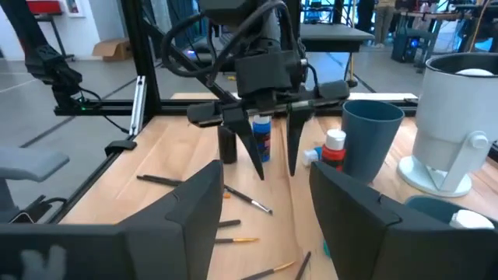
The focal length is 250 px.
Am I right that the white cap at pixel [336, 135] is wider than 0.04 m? no
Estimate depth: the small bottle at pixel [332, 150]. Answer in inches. 14.4 in
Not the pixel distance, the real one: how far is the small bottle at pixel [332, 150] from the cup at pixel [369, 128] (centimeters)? 5.8 cm
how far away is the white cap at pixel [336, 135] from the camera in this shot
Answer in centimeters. 35.8 cm
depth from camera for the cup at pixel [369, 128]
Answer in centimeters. 35.1 cm
